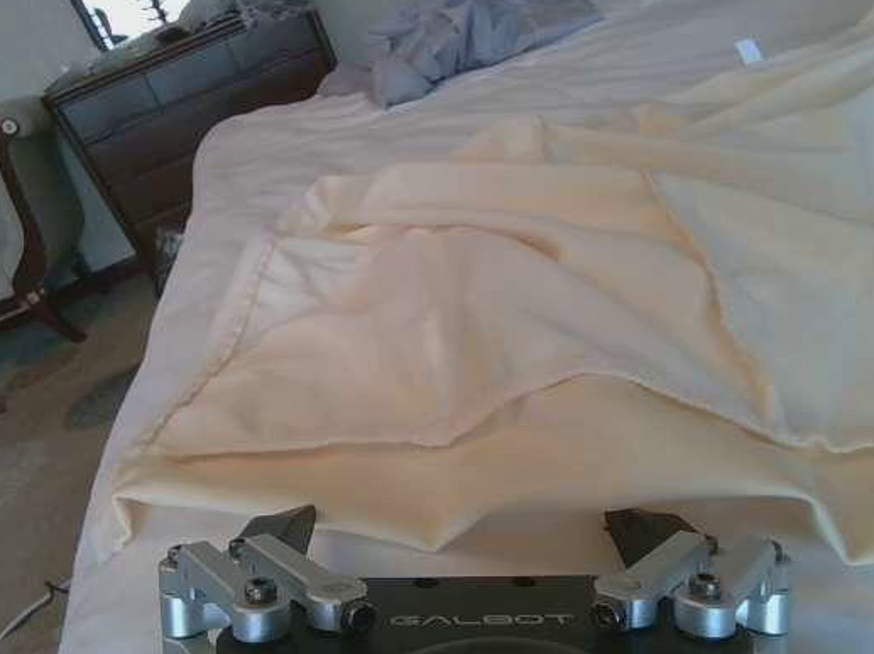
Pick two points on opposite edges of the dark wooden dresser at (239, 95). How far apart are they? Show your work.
Actual size: about 112.9 cm
Edge pixels: (95, 182), (327, 43)
Size in pixels = sqrt((327 - 95)^2 + (182 - 43)^2) = 270 px
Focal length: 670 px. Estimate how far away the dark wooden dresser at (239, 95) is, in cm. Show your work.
Depth = focal length * actual size / size in pixels = 670 * 112.9 / 270 = 280.2 cm
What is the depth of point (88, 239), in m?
3.271
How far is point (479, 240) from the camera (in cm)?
31.2
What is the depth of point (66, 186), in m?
3.007
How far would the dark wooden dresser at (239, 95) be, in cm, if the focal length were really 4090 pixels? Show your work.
Depth = focal length * actual size / size in pixels = 4090 * 112.9 / 270 = 1710.2 cm
